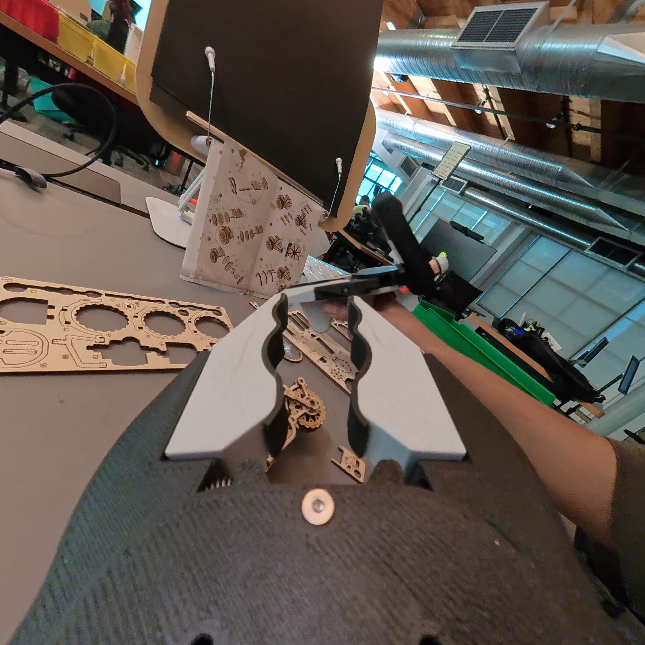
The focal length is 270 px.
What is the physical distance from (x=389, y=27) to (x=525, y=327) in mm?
4505

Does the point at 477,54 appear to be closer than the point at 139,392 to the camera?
No

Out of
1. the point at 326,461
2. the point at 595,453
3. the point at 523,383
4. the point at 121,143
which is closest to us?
the point at 326,461

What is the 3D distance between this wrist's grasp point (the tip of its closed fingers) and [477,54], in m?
3.653

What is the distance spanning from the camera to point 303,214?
1.339 feet

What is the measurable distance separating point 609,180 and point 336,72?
5059 millimetres

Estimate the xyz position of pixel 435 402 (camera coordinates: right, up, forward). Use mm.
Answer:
(32, -22, 75)

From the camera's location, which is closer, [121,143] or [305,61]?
[305,61]

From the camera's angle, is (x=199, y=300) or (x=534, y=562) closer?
(x=534, y=562)

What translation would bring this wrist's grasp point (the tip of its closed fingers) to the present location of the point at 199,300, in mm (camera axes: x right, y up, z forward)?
(-139, 10, 152)

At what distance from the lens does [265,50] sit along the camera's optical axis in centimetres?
33.4

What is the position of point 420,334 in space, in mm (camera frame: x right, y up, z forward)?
(108, -13, 297)

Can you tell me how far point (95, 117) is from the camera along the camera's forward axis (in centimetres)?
156.9

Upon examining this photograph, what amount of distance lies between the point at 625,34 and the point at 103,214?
10.773 feet

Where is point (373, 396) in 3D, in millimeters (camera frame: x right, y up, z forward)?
(14, -21, 77)

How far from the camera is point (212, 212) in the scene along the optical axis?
0.308 m

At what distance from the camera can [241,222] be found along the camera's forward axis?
33.9 cm

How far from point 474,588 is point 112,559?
59 mm

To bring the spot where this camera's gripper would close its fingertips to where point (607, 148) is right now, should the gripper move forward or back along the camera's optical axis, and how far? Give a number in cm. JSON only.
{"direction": "forward", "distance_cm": 329.6}

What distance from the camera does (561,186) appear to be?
4007 millimetres

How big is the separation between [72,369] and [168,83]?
0.978 ft

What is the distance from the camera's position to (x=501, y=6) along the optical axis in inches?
90.99

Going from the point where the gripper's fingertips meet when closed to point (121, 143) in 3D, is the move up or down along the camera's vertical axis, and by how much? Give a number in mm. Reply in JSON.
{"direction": "up", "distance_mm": 1128}

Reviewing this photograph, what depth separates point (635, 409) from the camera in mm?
4172

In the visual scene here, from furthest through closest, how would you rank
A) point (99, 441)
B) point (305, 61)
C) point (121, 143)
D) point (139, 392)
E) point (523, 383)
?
point (121, 143), point (523, 383), point (305, 61), point (139, 392), point (99, 441)

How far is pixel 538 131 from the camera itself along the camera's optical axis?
4227 millimetres

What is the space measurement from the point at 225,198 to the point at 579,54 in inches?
125.24
